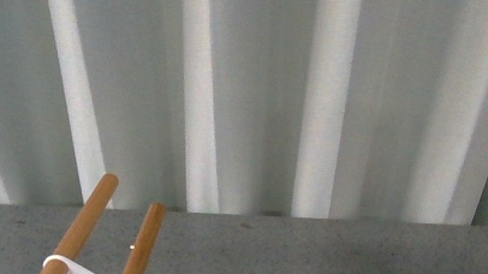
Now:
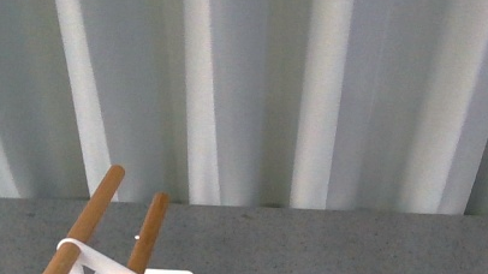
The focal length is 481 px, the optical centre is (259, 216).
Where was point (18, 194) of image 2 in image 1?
[9, 200]
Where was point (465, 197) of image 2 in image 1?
[473, 207]
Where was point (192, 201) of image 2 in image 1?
[190, 209]
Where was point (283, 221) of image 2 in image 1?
[284, 231]
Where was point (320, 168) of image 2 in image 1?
[323, 177]
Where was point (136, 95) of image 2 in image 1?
[132, 99]
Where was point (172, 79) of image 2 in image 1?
[170, 83]
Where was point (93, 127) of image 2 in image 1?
[87, 132]
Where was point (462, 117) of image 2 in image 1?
[471, 125]
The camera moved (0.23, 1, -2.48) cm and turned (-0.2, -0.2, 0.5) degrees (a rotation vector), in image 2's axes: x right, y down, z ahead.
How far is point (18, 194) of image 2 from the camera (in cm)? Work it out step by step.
In image 1: (9, 200)
Lens distortion: small
Without the rotation = (9, 200) rotated by (0.2, 0.2, -0.5) degrees = (11, 201)
Disparity in x = 11 − 18 = -7 px, too small to triangulate
Depth by eye ≈ 66.3 cm
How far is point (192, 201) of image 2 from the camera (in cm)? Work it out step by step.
In image 1: (190, 209)
Lens distortion: small
Without the rotation = (190, 209) rotated by (0.2, 0.2, -0.5) degrees = (192, 208)
Disparity in y = 208 − 201 = 7 px, too small to triangulate
Depth by eye ≈ 68.7 cm
